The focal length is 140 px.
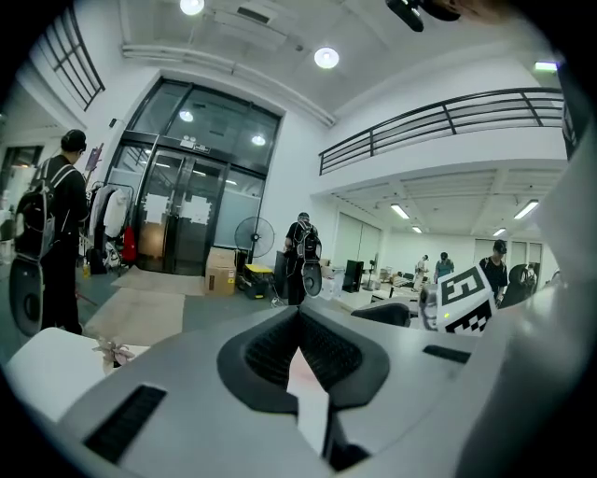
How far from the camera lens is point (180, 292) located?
1908mm

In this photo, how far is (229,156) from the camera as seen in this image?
295.5 centimetres

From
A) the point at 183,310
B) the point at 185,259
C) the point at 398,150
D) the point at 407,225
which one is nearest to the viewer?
the point at 183,310

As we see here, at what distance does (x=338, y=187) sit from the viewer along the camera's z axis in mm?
3212

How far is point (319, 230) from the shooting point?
4347 millimetres

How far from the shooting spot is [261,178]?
3.535 meters

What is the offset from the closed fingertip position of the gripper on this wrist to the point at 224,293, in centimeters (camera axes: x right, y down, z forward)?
(-130.6, 97.6, 215.2)

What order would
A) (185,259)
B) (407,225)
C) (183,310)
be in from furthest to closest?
1. (407,225)
2. (185,259)
3. (183,310)

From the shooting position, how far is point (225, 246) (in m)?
3.164

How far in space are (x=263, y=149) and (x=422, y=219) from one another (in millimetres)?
6151

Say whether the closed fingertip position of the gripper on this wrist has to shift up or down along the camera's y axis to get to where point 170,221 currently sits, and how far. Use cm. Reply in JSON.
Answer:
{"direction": "up", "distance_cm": 35.9}

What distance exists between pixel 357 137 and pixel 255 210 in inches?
127.82

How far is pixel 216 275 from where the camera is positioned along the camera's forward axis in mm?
2198

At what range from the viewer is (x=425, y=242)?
5.449m

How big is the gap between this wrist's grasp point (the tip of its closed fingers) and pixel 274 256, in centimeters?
351.0

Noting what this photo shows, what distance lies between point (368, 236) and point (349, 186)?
164.53 inches

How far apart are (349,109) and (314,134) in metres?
1.367

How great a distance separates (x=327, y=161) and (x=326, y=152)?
35.9cm

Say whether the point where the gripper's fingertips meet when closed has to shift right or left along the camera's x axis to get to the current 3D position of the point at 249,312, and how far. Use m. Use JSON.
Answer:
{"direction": "left", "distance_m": 0.736}

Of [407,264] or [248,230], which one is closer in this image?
[248,230]

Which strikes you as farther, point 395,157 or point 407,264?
point 407,264

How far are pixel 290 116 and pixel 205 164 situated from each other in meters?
2.839

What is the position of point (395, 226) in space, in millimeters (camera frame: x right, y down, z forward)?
(5363, -526, 6859)

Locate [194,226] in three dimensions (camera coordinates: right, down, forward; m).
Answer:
(-2.269, -0.212, 2.731)

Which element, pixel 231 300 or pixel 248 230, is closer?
pixel 231 300

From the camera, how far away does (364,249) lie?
6.219 meters

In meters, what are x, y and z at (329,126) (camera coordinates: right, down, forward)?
(1.110, -3.737, 4.061)
